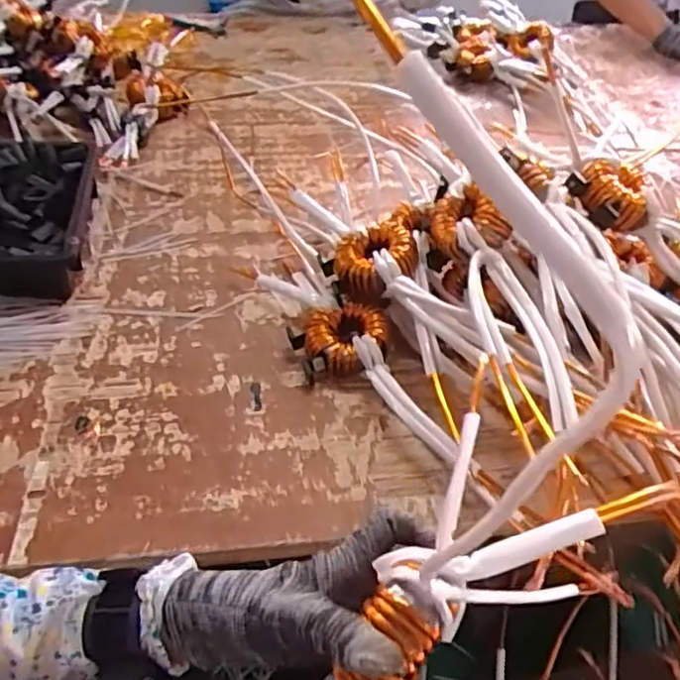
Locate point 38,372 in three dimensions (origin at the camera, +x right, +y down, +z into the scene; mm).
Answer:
(-277, 30, 584)

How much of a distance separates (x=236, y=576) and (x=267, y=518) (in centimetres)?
14.5

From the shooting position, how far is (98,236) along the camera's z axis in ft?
2.36

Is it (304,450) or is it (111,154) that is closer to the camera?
(304,450)

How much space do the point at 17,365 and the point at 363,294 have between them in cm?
32.9

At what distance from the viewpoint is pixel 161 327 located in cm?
63.6

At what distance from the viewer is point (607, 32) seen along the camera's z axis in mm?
1332

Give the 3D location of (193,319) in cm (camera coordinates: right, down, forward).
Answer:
(-14.9, -2.1, 64.8)

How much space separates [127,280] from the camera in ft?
2.25

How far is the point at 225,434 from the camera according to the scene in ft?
1.81

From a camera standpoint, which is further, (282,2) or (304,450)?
(282,2)

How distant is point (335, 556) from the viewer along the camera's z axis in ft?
1.16

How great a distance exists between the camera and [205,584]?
1.151 ft

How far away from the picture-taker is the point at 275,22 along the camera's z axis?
1271mm

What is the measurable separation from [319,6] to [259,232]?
2.637 ft

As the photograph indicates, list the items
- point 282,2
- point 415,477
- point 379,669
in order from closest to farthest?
1. point 379,669
2. point 415,477
3. point 282,2

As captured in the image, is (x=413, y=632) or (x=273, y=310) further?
(x=273, y=310)

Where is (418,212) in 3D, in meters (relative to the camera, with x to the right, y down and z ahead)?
(0.083, -0.134, 0.671)

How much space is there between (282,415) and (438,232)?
224mm

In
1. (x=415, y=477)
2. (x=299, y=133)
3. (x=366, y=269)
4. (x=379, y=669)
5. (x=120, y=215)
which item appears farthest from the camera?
(x=299, y=133)

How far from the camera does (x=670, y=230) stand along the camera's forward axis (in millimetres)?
607

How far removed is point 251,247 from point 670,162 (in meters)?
0.64

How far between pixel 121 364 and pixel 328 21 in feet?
3.18
